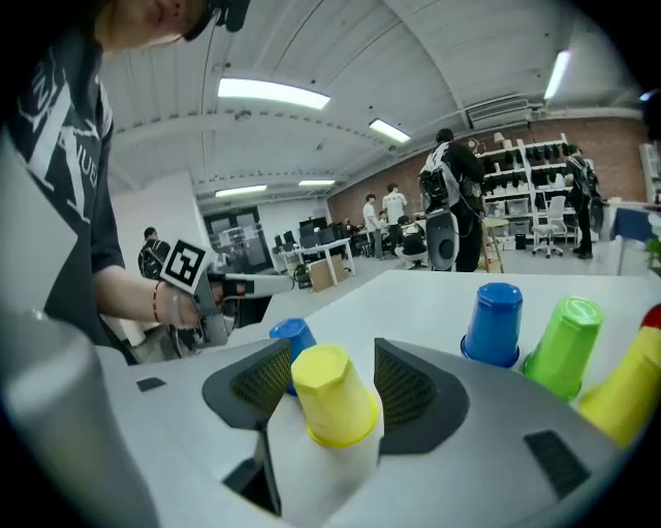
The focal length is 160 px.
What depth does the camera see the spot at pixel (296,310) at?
Around 223.7 cm.
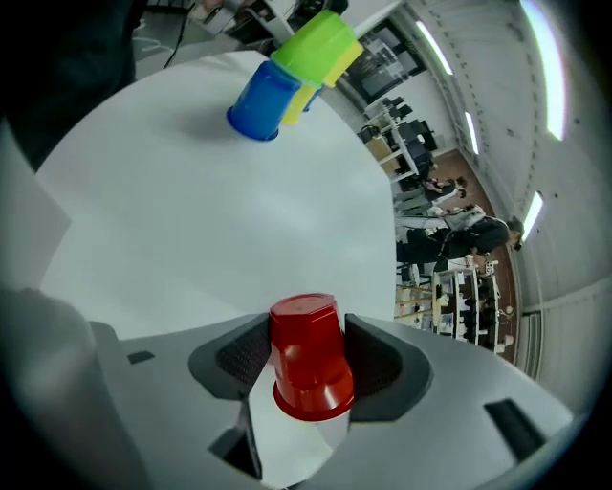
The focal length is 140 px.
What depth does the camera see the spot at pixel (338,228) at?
Around 21.4 cm.
